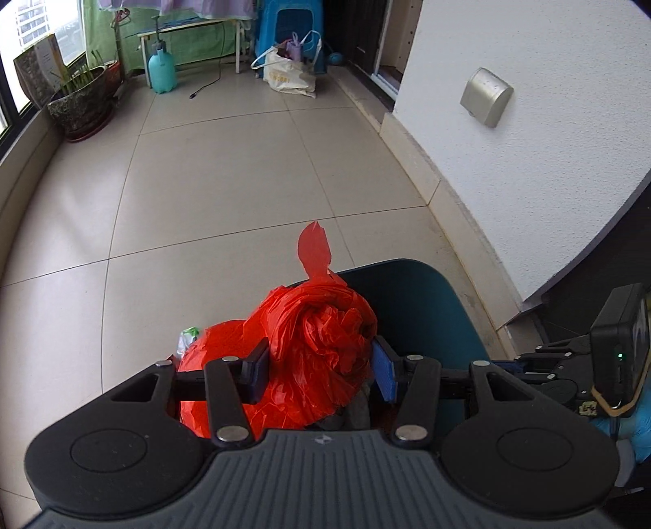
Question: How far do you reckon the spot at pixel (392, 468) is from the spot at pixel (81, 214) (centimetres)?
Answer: 98.5

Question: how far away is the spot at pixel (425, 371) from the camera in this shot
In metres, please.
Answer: 0.088

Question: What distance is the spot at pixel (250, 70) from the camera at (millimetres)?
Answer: 1262

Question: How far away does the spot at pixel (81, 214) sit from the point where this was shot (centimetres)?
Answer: 67.9

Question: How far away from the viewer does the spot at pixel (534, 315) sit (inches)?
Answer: 23.7

